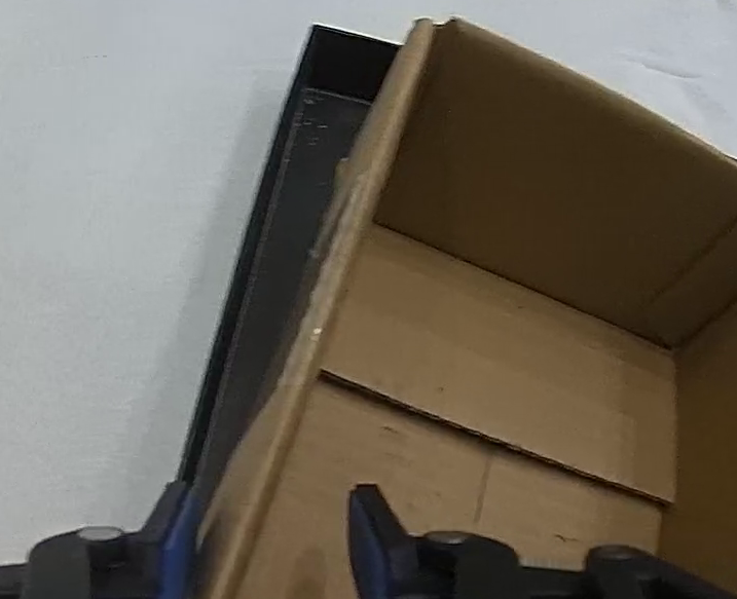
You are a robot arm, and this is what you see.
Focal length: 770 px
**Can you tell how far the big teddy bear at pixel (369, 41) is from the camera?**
not in view

**Point to the black tray, then give the depth in mm.**
(274, 211), 298 millimetres

**Work out how far the spot at (514, 144) is from the camera's viewpoint.**
239 millimetres

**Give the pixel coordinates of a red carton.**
can't see any red carton

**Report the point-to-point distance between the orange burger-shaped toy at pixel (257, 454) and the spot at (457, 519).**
not in this picture

**Where in the image do you see the empty cardboard box, and how far from the camera (in mm)?**
(541, 171), 244 millimetres

